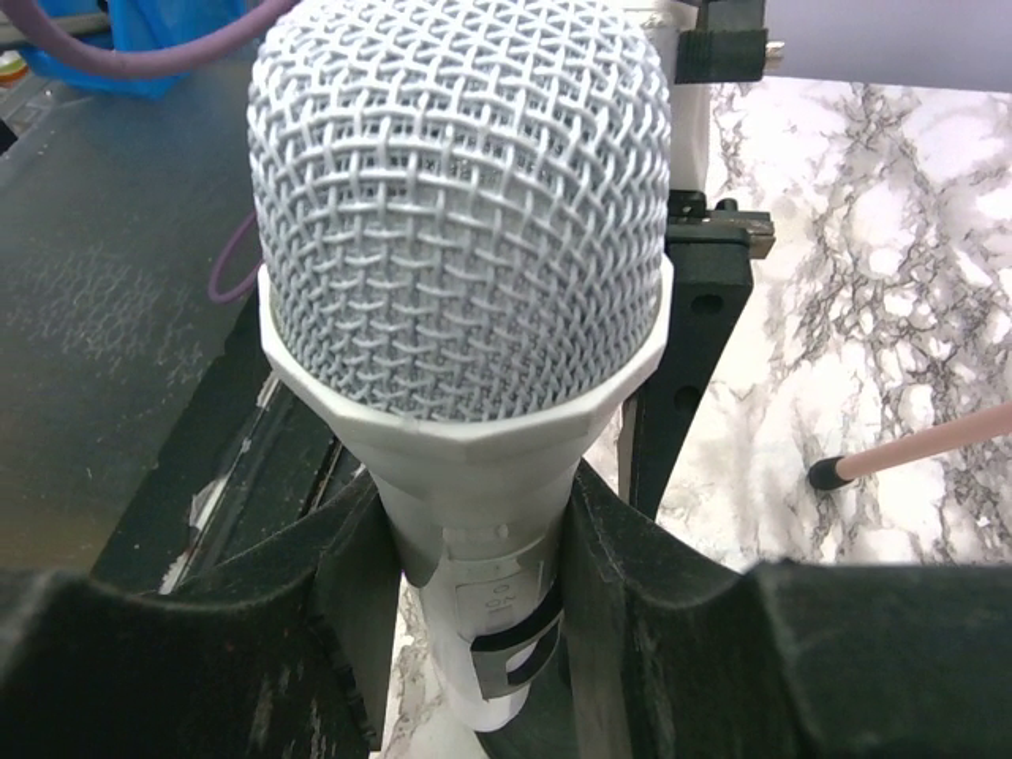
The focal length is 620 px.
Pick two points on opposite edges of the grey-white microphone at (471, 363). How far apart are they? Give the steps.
True size ≈ 4.8 cm
Opposite edges: (273, 366), (656, 362)
Apparent size = sqrt((656 - 273)^2 + (366 - 362)^2) = 383 px
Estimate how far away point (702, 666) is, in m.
0.043
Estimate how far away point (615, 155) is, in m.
0.061
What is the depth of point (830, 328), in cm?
46.4
